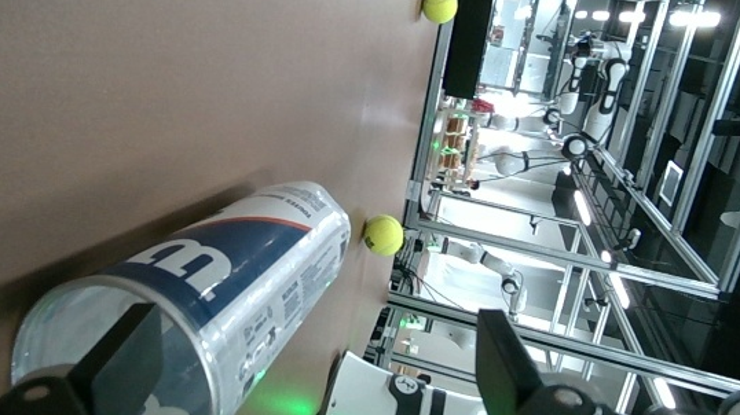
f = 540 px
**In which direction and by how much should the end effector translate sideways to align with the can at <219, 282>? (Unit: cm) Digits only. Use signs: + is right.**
-4.0

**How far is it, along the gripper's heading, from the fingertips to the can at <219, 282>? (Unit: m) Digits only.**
0.035

